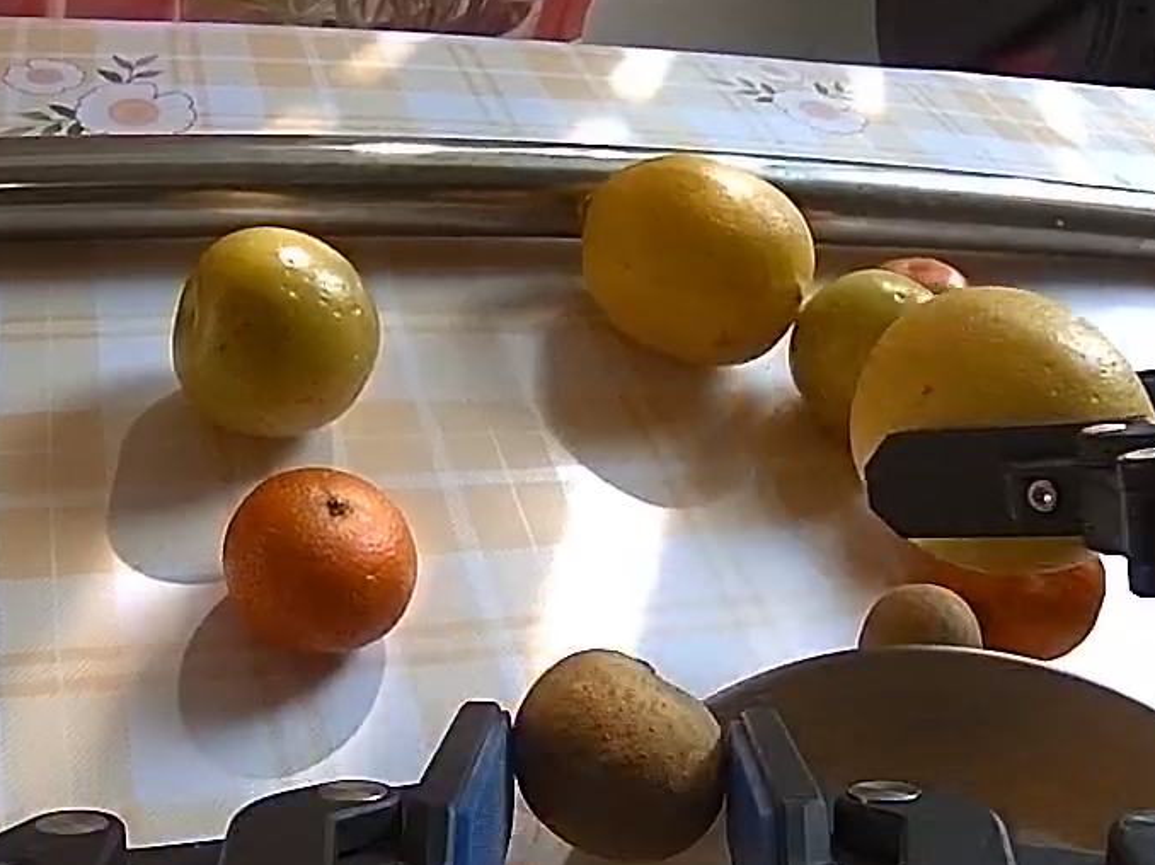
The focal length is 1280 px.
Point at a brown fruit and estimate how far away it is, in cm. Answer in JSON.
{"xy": [612, 744], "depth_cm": 14.1}
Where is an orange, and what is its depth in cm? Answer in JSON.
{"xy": [317, 554], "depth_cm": 23.1}
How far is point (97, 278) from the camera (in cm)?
31.2
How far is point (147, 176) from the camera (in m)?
0.312
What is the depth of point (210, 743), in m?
0.226
